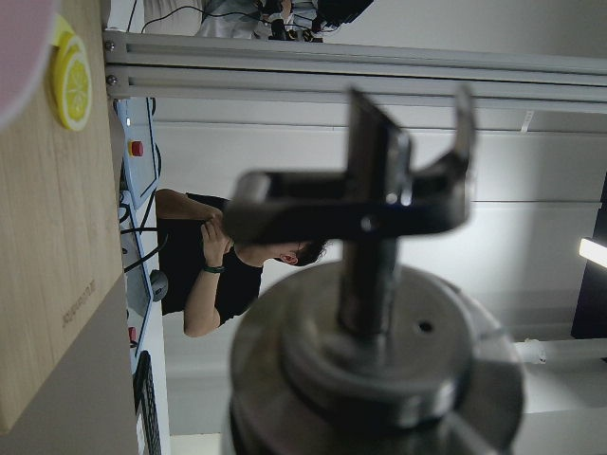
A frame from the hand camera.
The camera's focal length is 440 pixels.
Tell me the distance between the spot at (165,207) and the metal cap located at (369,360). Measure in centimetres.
145.5 centimetres
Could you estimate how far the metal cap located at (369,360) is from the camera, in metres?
0.152 metres
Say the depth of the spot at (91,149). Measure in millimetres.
379 millimetres
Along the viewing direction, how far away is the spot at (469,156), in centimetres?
16.9 centimetres
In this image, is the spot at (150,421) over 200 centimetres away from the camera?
No
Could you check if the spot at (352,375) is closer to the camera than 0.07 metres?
No
